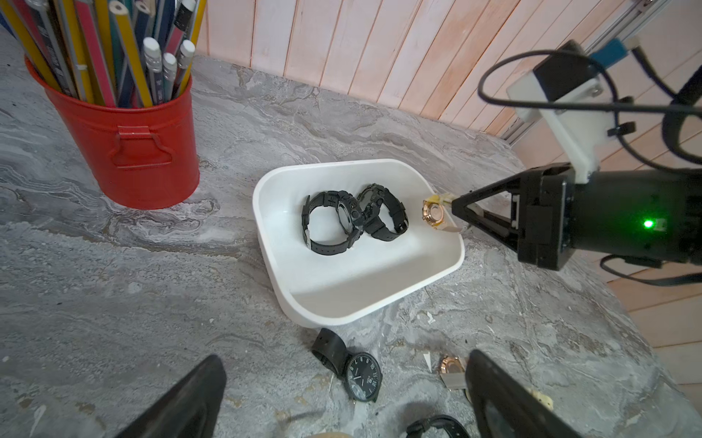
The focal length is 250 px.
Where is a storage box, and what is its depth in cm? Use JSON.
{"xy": [342, 281], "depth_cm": 28.8}
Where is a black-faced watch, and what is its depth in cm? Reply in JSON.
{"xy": [361, 375], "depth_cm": 24.0}
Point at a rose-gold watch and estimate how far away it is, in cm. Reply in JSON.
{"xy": [434, 215], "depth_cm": 29.1}
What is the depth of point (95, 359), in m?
0.184
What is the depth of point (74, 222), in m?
0.222
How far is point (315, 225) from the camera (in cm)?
31.1
